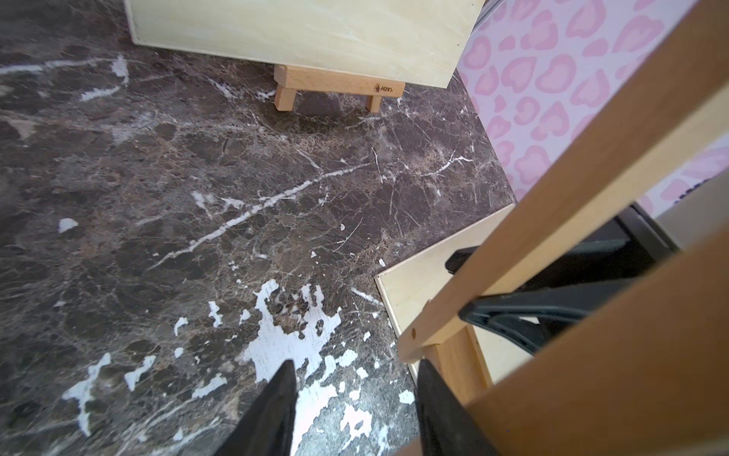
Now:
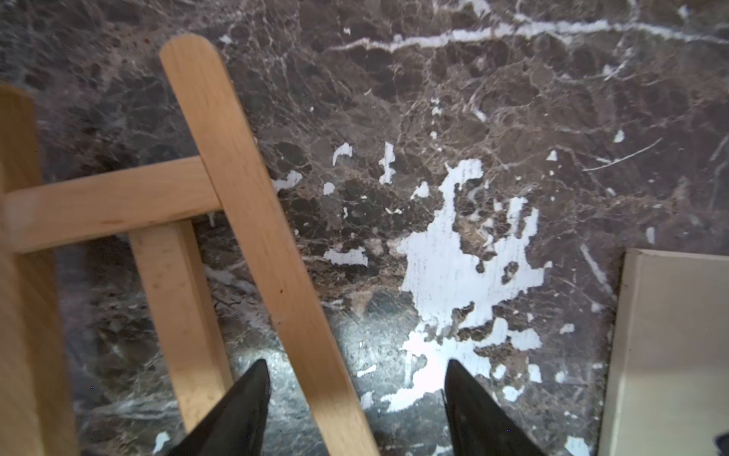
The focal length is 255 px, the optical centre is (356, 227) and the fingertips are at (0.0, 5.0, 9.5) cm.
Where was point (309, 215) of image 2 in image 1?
[170, 377]
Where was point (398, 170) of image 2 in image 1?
[223, 313]
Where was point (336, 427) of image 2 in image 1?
out of view
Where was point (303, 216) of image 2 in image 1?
[166, 381]
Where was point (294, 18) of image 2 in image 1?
[113, 265]
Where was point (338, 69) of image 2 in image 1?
[158, 278]
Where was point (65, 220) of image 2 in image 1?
out of view
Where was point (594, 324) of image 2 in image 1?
[379, 324]
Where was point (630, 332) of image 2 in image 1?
[394, 317]
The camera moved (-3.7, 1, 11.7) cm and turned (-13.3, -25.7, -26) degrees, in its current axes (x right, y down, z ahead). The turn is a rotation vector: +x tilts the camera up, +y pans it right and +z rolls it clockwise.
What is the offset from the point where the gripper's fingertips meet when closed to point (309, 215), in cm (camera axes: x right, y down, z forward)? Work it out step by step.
Match in image 1: (170, 377)
Lens distortion: small, but non-square pixels can throw off triangulation
Depth ≈ 12.9 cm
Right of the camera = (x - centre x) * depth / focal length = (309 - 356) * 12.9 / 255 = -2.4 cm
Down from the camera = (y - centre y) * depth / focal length = (215 - 227) * 12.9 / 255 = -0.6 cm
From the fingertips = (right, down, depth) - fingertips = (-2.4, -0.6, 12.9) - (0.0, 5.0, 9.5) = (-2.4, -5.6, 3.4) cm
Between the fingers? no
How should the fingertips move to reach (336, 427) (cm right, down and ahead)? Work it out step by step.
Match in image 1: out of view, so can't triangulate
Depth ≈ 10.5 cm
Right of the camera ≈ -0.8 cm
Down from the camera ≈ 7.7 cm
From the fingertips = (right, down, depth) - fingertips = (-0.8, 7.7, 10.5) - (0.0, 5.0, 9.5) = (-0.8, 2.7, 1.0) cm
Between the fingers? no
